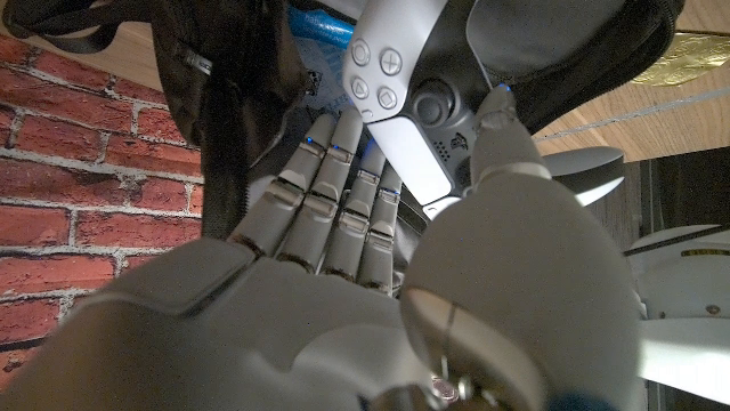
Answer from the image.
The distance between the lens and pixel column 625, row 27 is 0.17 m.
The distance between the lens and pixel column 218, row 70 is 0.20 m.
The distance between the lens and pixel column 134, row 228 is 0.49 m.
